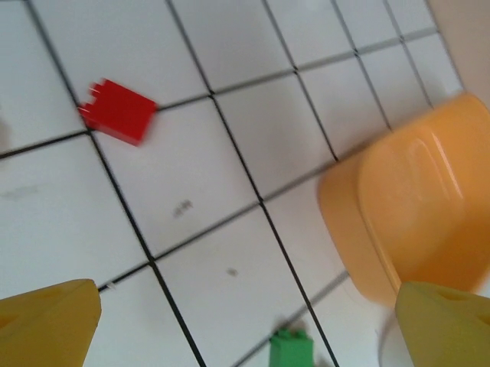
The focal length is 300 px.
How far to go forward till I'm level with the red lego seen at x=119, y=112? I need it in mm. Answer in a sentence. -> Measured along the approach axis, the fingertips are short of the red lego seen at x=119, y=112 by 134 millimeters.
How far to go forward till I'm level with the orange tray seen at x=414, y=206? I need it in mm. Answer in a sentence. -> Measured along the approach axis, the fingertips are short of the orange tray seen at x=414, y=206 by 229 millimeters.
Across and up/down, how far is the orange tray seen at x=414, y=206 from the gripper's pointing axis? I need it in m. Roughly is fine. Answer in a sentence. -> Aligning the claw with the orange tray seen at x=414, y=206 in gripper coordinates takes 0.19 meters to the right and 0.10 meters down.
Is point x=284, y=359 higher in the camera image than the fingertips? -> No.
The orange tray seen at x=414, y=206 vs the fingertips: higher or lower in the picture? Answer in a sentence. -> In the picture, the orange tray seen at x=414, y=206 appears higher than the fingertips.
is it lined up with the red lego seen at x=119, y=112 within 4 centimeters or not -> No
